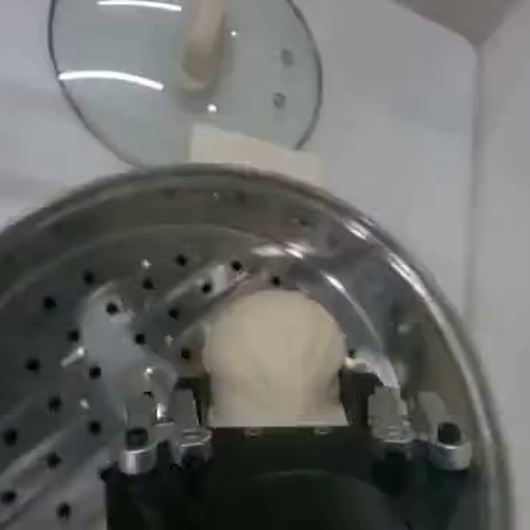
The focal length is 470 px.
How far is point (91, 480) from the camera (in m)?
0.242
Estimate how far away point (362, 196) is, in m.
0.520
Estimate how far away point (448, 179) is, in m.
0.566
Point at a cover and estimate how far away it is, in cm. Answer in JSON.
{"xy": [183, 65], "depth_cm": 45.2}
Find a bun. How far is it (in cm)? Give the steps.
Position in the image: (272, 360)
Endpoints: (200, 359), (344, 356)
Size in the image = √((344 - 200)² + (359 - 356)²) = 144 px
Actual size ≈ 6.3 cm
Distance from the camera = focal length × actual size / size in the image = 470 × 6.3 / 144 = 20.6 cm
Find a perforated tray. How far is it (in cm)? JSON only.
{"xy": [79, 389], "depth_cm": 25.1}
